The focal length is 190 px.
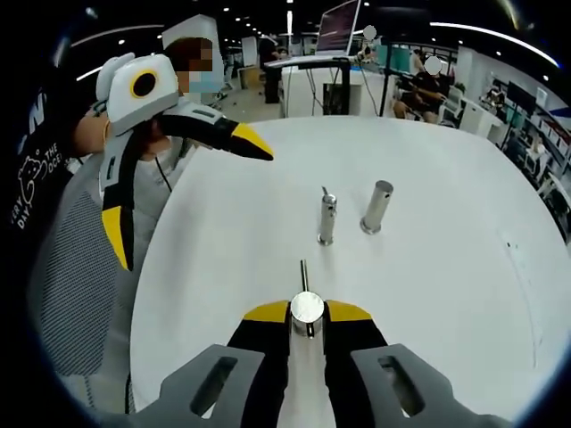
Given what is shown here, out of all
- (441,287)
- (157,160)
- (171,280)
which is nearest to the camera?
(441,287)

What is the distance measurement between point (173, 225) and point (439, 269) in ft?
1.182

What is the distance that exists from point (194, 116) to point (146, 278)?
0.678 ft

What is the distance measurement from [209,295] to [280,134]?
1.167 ft

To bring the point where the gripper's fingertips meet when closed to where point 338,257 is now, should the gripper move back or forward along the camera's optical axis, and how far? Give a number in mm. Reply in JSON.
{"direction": "forward", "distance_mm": 70}

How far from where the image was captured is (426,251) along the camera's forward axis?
0.622 ft

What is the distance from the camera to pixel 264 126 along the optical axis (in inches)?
17.24

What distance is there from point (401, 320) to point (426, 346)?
0.043 metres

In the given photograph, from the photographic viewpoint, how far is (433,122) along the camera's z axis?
148.9 cm

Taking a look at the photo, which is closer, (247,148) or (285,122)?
(247,148)

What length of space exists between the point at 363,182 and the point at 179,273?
0.927 feet

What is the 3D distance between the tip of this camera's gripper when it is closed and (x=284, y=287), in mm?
55

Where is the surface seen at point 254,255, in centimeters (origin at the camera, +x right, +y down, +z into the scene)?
(-4.7, 4.1, 20.2)

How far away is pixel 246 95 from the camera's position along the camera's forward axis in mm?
3687

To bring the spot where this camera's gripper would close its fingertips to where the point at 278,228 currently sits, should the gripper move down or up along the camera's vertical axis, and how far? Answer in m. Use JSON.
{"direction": "up", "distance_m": 0.049}

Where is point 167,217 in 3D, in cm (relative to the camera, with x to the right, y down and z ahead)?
(-20.7, -0.1, 25.0)

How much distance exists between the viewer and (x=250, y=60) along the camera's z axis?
338.4 cm

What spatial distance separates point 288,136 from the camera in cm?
38.5

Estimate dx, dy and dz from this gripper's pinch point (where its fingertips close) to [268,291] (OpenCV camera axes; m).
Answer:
(-0.032, 0.010, 0.049)

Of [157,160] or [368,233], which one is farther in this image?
[157,160]

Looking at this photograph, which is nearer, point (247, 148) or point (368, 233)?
point (247, 148)

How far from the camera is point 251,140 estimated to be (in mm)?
162

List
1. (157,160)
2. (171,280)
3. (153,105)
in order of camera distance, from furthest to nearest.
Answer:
(157,160) → (171,280) → (153,105)

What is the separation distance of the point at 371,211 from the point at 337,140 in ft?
0.755

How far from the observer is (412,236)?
0.205 metres

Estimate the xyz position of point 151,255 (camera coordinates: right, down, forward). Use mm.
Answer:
(-205, 53, 203)

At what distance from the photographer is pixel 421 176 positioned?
283mm
